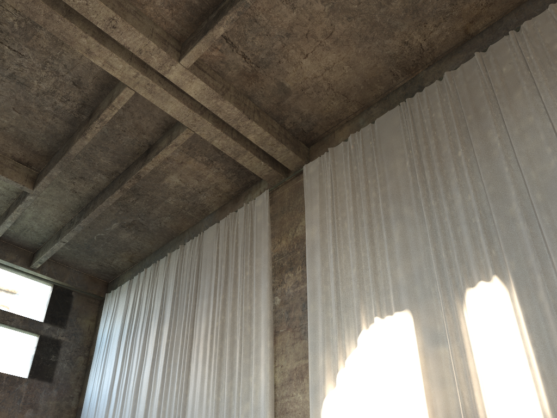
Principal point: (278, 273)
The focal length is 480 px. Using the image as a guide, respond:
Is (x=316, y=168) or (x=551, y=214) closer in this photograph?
(x=551, y=214)

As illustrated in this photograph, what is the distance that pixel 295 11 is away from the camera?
8.37 meters

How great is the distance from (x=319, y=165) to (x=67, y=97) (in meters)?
5.43

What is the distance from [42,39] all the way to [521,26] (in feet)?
27.6

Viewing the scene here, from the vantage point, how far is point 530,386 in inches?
226

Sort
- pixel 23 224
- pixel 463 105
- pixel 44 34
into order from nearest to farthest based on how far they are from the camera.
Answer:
1. pixel 463 105
2. pixel 44 34
3. pixel 23 224

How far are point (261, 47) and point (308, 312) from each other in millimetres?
5036

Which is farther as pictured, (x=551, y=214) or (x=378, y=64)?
(x=378, y=64)

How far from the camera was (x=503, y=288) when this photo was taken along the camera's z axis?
6.44 meters

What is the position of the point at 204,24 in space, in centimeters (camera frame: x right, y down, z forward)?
(-131, -439, 844)

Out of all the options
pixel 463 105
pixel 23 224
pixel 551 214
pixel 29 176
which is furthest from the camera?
pixel 23 224

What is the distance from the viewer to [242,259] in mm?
10973

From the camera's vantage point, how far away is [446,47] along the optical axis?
353 inches

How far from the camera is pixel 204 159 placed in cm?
1148

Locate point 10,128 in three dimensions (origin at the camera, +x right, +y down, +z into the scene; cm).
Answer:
(-599, -323, 1066)

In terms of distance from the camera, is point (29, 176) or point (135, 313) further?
point (135, 313)

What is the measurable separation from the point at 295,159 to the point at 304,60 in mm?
2169

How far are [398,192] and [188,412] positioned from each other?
628 centimetres

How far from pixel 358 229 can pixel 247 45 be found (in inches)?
158

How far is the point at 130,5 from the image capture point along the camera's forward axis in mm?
8229

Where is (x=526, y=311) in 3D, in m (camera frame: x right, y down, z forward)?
(3.14, 0.48, 6.06)

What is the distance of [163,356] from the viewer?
38.8 ft

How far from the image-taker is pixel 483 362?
6212 mm
